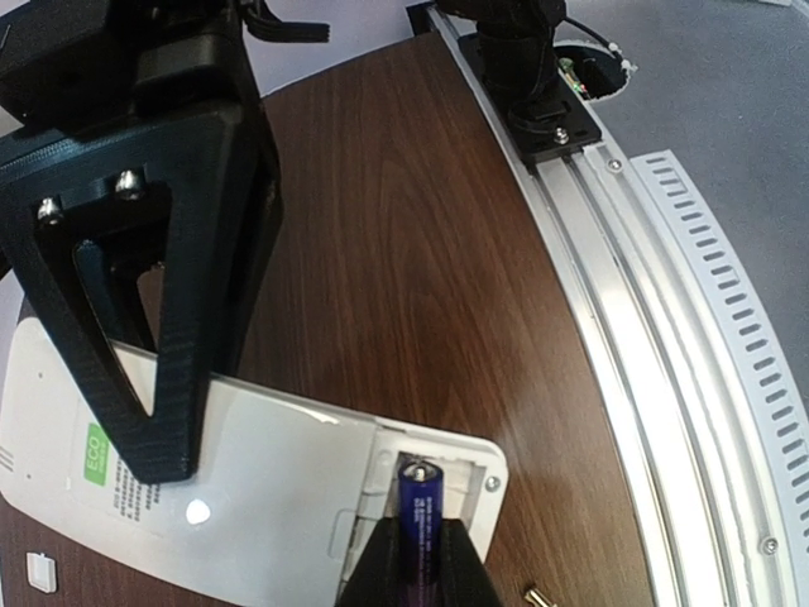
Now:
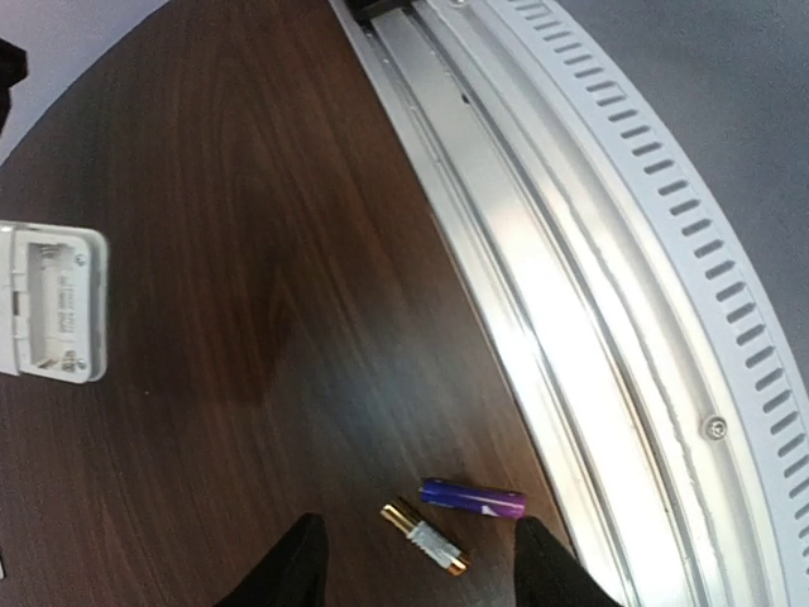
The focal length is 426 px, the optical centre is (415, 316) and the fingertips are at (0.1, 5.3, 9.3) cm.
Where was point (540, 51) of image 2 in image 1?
[678, 229]
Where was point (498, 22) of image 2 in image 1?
[645, 192]
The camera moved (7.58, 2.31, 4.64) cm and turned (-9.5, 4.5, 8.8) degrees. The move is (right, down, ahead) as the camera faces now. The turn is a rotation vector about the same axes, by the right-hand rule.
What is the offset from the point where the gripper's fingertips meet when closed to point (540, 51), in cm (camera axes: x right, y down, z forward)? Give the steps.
Same point in image 1: (678, 229)
Lens distortion: too large to triangulate
Estimated depth ~ 20.1 cm
Right of the camera ~ 7.0 cm
Down from the camera ~ -14.9 cm
Offset = (right, down, depth) - fingertips = (7.0, -14.9, 20.1) - (0.1, 5.3, 9.3) = (6.9, -20.2, 10.8) cm
Between the fingers? no
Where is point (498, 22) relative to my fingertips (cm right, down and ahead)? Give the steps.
Same point in image 1: (645, 192)
Lens distortion: too large to triangulate
Estimated depth ~ 21.2 cm
Right of the camera ~ 5.0 cm
Down from the camera ~ -17.8 cm
Offset = (right, down, depth) - fingertips = (5.0, -17.8, 21.2) - (0.1, 5.3, 9.3) = (4.9, -23.1, 11.9) cm
Between the fingers? no
